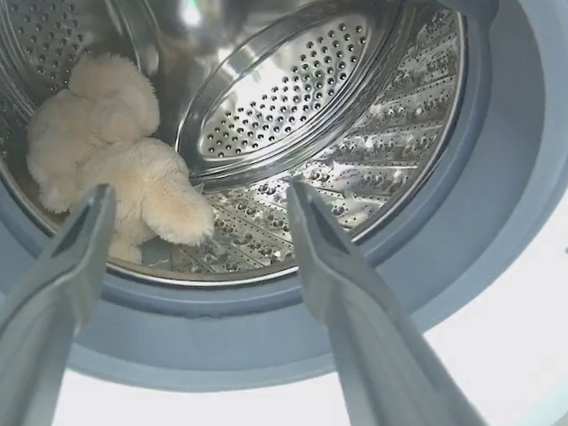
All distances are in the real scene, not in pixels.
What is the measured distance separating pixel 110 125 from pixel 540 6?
383 millimetres

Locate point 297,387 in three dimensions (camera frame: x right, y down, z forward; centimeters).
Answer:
(0.8, 13.1, 34.2)

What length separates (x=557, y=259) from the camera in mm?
294

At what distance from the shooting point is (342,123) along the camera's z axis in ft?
2.071

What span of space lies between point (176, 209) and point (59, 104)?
181mm

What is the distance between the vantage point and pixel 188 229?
43.0 cm

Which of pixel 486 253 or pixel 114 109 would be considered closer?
pixel 486 253

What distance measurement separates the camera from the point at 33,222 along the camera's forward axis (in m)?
0.284

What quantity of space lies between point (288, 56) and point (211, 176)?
0.671 feet

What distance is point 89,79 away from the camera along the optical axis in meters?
0.446

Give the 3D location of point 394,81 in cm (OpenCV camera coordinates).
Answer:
(14.0, -17.1, 57.3)

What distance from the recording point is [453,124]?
0.297 metres

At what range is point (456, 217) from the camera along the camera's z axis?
0.295 m

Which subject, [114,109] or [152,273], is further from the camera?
[114,109]

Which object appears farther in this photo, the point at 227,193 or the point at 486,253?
the point at 227,193

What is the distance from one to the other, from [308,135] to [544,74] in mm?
449

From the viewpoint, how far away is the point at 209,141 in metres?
0.617

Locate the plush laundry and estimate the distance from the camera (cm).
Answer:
(105, 137), 43.1 cm
